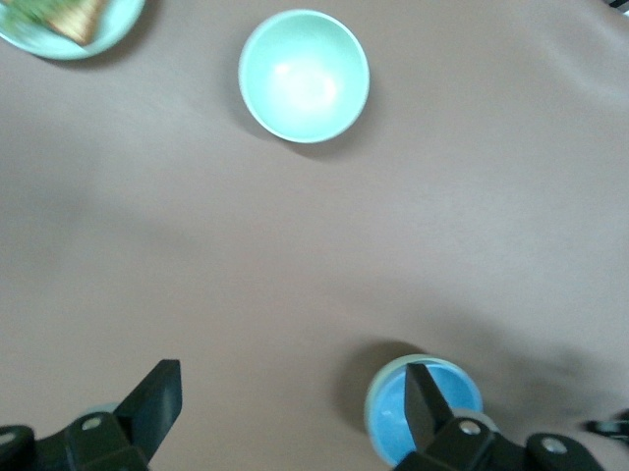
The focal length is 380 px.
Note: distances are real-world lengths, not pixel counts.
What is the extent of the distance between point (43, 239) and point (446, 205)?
1.639 feet

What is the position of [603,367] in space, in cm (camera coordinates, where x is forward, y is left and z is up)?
(51.9, -39.3, -17.6)

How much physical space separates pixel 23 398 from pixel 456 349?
0.565 meters

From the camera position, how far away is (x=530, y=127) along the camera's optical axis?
0.473 m

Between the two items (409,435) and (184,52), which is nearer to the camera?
(184,52)

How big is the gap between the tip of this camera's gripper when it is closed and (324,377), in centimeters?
35.7

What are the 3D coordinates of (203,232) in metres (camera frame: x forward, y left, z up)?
(0.469, 0.140, 0.009)

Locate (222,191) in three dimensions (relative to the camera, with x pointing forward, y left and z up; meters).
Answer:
(0.465, 0.116, 0.059)

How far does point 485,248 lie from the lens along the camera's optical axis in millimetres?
490

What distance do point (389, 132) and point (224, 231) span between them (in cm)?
23.6

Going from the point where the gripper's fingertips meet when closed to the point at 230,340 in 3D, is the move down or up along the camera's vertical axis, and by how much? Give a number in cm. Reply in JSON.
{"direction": "down", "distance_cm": 6.7}

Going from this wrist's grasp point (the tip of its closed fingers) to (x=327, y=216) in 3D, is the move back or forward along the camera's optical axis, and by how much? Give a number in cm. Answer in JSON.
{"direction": "forward", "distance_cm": 31.0}

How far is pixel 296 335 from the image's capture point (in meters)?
0.491

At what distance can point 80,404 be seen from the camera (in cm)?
48.8

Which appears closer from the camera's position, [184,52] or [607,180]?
[184,52]

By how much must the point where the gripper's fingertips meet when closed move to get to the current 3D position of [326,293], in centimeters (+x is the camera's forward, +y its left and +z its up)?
(32.2, -2.2, -0.7)

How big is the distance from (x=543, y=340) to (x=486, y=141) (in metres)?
0.278

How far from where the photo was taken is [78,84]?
441mm

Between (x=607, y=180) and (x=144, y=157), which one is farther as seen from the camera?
(x=607, y=180)

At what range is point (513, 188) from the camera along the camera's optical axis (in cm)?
48.2

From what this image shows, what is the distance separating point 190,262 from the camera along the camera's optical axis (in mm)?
473

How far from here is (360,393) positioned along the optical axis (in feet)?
1.660

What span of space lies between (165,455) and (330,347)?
0.264 m

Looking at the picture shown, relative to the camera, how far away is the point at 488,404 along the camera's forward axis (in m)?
0.517

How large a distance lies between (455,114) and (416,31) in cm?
10.9
